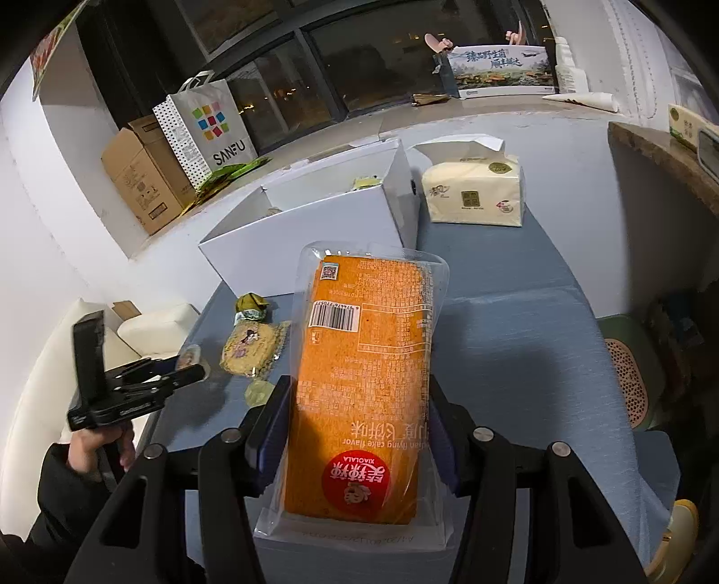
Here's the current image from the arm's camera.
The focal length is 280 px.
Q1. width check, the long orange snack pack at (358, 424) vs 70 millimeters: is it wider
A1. nope

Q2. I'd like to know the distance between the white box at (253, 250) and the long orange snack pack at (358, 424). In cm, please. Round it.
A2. about 30 centimeters

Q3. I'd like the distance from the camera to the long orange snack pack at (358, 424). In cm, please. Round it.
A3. about 9 centimeters

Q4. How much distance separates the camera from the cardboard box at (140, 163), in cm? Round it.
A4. about 59 centimeters

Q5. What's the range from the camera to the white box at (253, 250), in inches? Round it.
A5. about 13 inches

